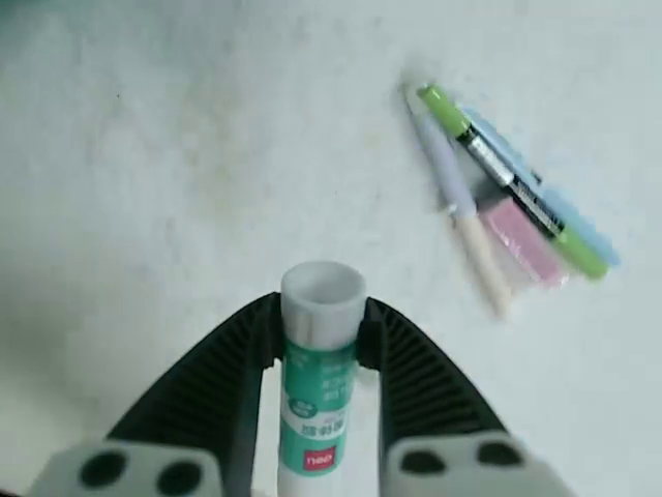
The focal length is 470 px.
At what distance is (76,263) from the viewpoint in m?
0.24

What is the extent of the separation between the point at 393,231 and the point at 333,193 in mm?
37

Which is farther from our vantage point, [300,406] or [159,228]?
[159,228]

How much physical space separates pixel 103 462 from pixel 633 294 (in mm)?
273

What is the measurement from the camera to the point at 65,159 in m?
0.23

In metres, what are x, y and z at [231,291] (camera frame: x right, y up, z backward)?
(-0.059, -0.023, -0.249)

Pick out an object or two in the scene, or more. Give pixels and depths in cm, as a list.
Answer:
- light blue pen (583, 225): 24.4 cm
- green pen (509, 179): 23.1 cm
- pale lilac pen (458, 205): 23.9 cm
- pink eraser (521, 240): 24.5 cm

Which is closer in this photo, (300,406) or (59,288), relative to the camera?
(300,406)

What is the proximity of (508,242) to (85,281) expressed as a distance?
8.76 inches

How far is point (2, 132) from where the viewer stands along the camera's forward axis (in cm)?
22.1

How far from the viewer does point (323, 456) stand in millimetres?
136

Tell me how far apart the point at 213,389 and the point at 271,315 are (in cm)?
3.3

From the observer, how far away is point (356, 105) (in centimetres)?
22.5

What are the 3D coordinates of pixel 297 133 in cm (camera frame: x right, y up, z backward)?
(-2.2, 5.6, -22.7)

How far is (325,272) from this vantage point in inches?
5.06

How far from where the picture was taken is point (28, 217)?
23.3 cm

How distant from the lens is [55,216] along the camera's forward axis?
0.766ft
